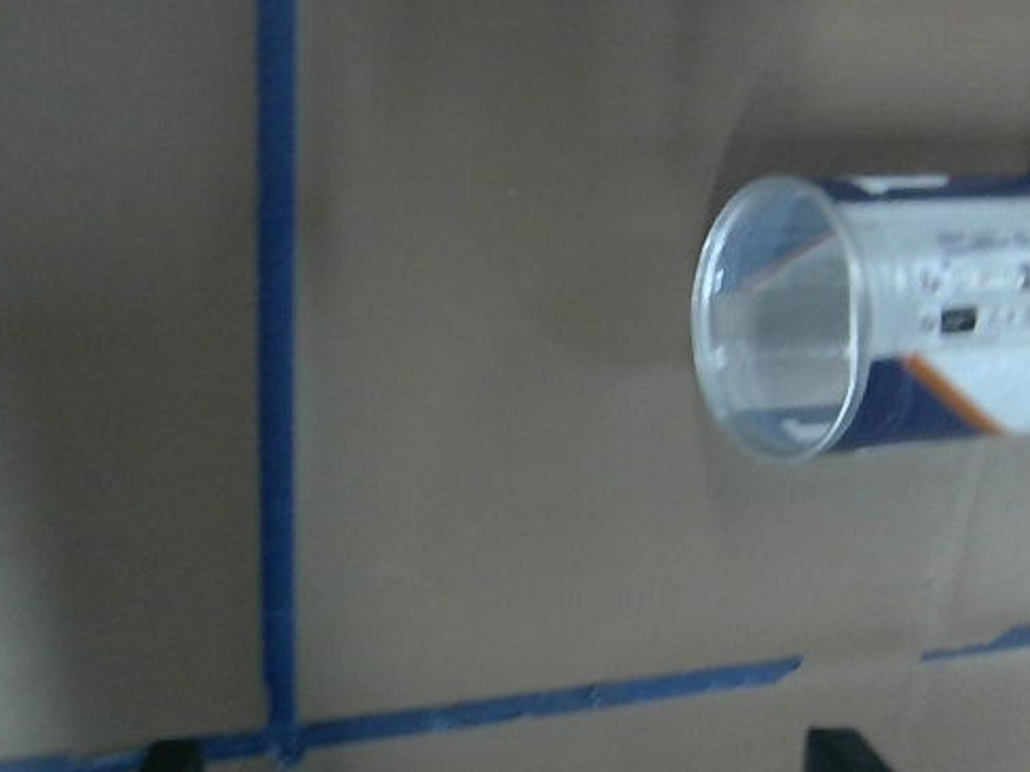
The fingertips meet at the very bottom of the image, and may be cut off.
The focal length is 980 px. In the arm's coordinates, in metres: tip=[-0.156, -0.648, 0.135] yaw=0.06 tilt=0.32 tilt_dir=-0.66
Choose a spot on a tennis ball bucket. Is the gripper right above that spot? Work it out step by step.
Tennis ball bucket: pixel (906, 307)
Where the gripper would land: (349, 463)
Offset right in the picture ≈ 0.128 m
Offset up in the picture ≈ 0.052 m
Picture right, in the arm's axes = (cos(yaw), sin(yaw)) = (cos(0.06), sin(0.06)) = (0.998, 0.060)
Picture up, in the arm's axes = (-sin(yaw), cos(yaw)) = (-0.060, 0.998)
Move = offset right × picture right + offset up × picture up = 0.128 × (0.998, 0.060) + 0.052 × (-0.060, 0.998) = (0.125, 0.060) m
Goal = tip + move = (-0.156, -0.648) + (0.125, 0.060) = (-0.031, -0.588) m
Distance to move = √(0.125² + 0.060²) = 0.139 m
Lined up (within 0.02 m)? 0.139 ≥ 0.02, so no
